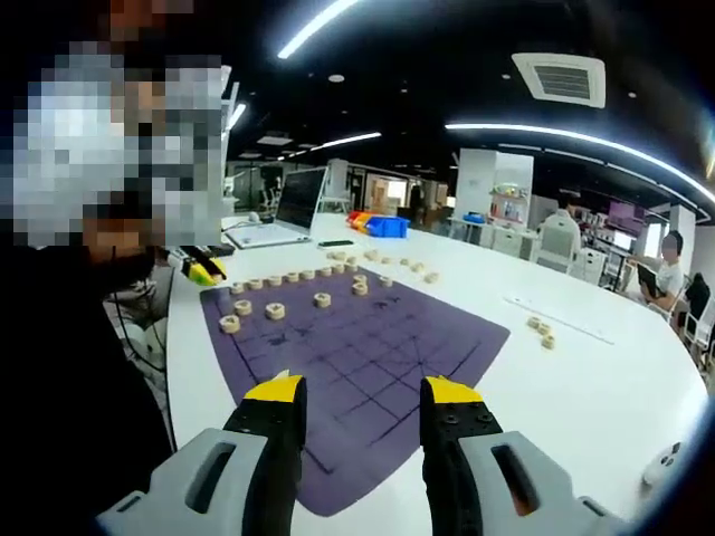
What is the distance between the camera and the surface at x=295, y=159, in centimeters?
532.7 centimeters
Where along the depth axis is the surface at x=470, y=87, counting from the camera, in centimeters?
214.3 centimeters
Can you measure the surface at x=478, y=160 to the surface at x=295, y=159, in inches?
176.2 inches
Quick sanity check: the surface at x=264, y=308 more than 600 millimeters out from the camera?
No
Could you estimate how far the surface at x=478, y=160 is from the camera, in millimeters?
4593 millimeters
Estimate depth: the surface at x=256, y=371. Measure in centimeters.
20.8 centimeters
